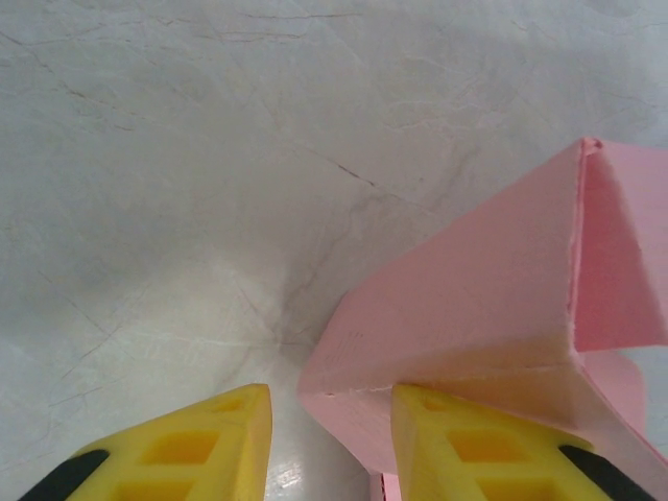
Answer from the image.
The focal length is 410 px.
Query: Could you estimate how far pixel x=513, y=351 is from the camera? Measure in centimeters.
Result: Around 6.4 cm.
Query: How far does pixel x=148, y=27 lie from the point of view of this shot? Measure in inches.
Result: Roughly 4.9 in from the viewpoint.
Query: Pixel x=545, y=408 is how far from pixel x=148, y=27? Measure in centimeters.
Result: Looks like 14.5 cm.
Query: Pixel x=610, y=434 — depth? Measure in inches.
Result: Roughly 2.6 in from the viewpoint.
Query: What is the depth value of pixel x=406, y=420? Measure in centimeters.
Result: 7.8 cm from the camera.
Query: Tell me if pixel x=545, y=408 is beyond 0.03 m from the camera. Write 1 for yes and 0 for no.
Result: 1
